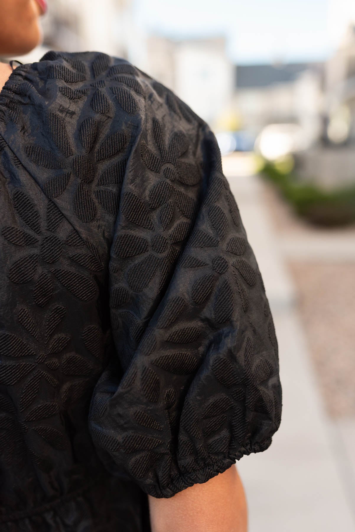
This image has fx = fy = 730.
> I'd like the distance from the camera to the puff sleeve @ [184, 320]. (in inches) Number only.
24.2
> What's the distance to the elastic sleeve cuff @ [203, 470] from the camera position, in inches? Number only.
24.8
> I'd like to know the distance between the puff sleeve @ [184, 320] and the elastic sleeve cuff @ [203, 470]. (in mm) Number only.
133
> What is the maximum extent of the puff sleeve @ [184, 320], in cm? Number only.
32.5
